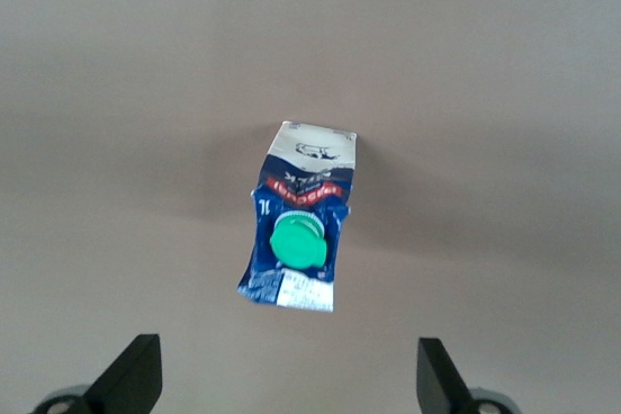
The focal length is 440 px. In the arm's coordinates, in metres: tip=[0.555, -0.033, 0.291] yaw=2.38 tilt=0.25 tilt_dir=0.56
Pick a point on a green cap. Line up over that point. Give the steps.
Green cap: pixel (298, 243)
Where the gripper would land: (312, 235)
Error right in the picture: about -0.008 m
Error up in the picture: about -0.006 m
Picture right, in the arm's axes = (cos(yaw), sin(yaw)) = (cos(2.38), sin(2.38)) = (-0.724, 0.690)
Picture up, in the arm's axes = (-sin(yaw), cos(yaw)) = (-0.690, -0.724)
Move = error right * picture right + error up * picture up = -0.008 * (-0.724, 0.690) + (-0.006) * (-0.690, -0.724) = (0.010, -0.001) m
Target = tip + move = (0.555, -0.033) + (0.010, -0.001) = (0.565, -0.034) m
Distance to move = sqrt(0.010^2 + (-0.001)^2) = 0.010 m
Lined up before moving (within 0.02 m)? 0.010 < 0.02, so yes
